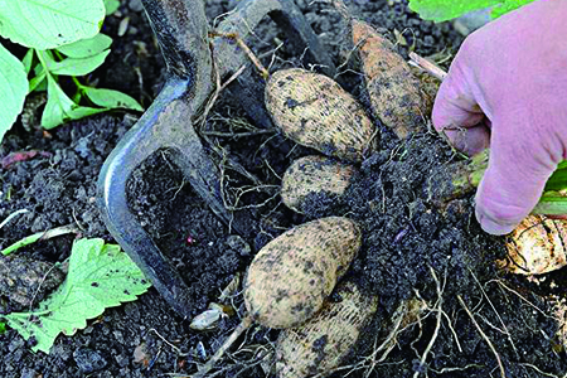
The soil-covered tuber at pixel (389, 82) and the point at (74, 204) are 9.9 in apart.
The soil-covered tuber at pixel (389, 82) is at a depth of 32.0 in.
As far as I can tell, the point at (436, 0) is 33.0 in from the camera.
The camera sees the point at (74, 204) at a depth of 33.6 in.
The distance between the lens and the point at (87, 194) is 33.9 in.
Along the camera's viewing axis, the point at (405, 287) is 29.7 in out.
Measured point to point, the point at (87, 194) and the point at (405, 287) are 10.2 in apart.
